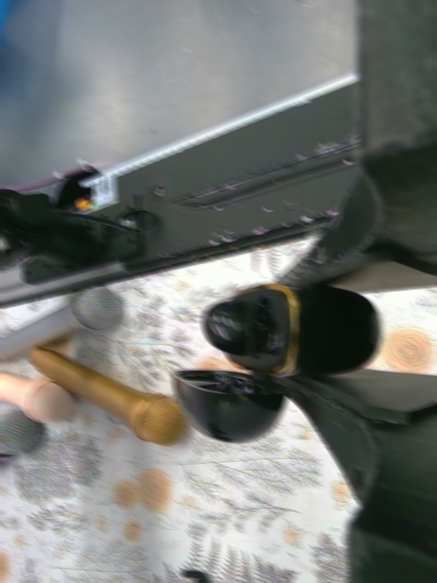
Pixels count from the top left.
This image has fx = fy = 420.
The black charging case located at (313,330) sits 0.099 meters from the camera.
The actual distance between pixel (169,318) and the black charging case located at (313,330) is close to 0.367 meters.
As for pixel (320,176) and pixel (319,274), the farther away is pixel (320,176).
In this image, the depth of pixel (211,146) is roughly 0.464 meters.
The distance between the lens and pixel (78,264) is 0.523 meters.
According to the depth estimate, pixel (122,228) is 0.492 meters from the camera.
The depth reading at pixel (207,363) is 0.426 meters.
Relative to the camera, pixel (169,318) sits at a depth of 0.458 meters.
